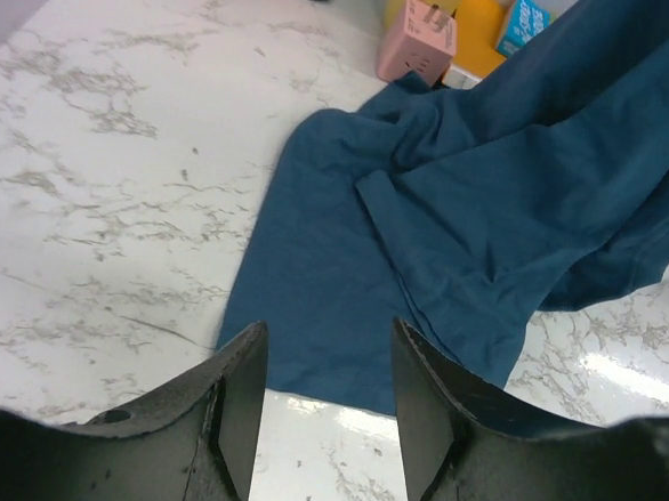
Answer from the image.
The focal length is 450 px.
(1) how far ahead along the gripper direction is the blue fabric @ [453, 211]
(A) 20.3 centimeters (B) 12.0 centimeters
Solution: A
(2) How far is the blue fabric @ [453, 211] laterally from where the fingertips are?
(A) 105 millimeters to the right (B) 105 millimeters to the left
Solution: A
